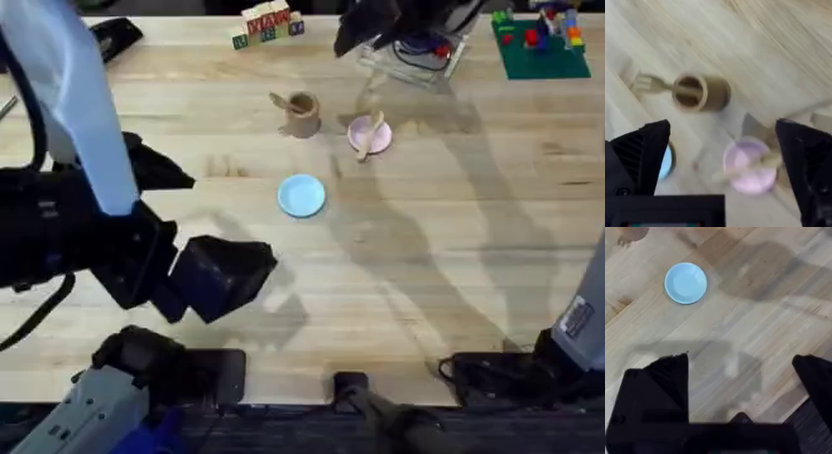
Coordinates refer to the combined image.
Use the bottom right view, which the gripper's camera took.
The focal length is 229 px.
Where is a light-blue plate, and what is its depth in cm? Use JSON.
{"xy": [685, 283], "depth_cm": 43.5}
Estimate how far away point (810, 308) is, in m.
0.454
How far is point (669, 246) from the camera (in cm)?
44.2
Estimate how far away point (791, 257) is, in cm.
45.8
